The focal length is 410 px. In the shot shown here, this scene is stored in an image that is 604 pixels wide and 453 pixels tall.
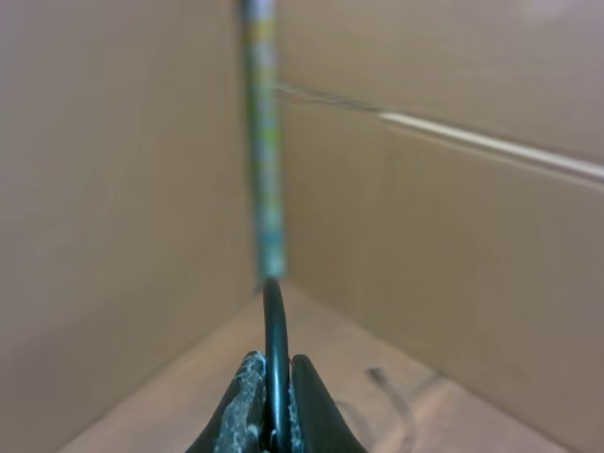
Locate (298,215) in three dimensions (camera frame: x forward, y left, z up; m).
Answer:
(0.797, 0.007, 0.021)

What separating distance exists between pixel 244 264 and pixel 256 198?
139mm

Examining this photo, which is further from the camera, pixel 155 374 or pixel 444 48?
pixel 155 374

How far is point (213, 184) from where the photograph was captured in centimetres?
64.3

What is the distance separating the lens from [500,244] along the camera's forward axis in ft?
1.862

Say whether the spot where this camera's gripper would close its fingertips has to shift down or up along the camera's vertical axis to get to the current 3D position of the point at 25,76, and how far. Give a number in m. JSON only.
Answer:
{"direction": "up", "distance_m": 0.188}

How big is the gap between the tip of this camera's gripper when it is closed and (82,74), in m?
0.466

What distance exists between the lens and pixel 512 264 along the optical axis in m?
0.569

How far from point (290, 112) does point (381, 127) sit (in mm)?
170

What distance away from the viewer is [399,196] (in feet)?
2.091

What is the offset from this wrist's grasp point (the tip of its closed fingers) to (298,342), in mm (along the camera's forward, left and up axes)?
(692, 3, -189)

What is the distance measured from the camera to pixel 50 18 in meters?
0.396

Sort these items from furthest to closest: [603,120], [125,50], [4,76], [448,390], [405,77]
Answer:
[448,390]
[405,77]
[125,50]
[603,120]
[4,76]

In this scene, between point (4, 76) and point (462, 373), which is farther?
point (462, 373)

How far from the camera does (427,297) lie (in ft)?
2.283

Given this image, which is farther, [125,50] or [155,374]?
[155,374]

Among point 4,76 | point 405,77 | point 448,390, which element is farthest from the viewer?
point 448,390

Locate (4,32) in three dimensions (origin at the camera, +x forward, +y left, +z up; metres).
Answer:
(0.374, 0.283, 0.185)

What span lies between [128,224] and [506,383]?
64.3 centimetres

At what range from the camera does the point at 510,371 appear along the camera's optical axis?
0.660 m

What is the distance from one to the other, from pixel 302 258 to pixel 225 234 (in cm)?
20.4

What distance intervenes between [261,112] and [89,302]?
15.16 inches

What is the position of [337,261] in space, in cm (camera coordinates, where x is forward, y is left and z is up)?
(79.2, -6.9, -6.7)

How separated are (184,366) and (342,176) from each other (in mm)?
454

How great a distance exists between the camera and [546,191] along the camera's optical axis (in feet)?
1.616

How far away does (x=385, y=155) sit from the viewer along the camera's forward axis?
0.619 m

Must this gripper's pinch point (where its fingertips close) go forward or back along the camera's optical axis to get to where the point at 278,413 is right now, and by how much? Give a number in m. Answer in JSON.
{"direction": "back", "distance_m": 0.022}
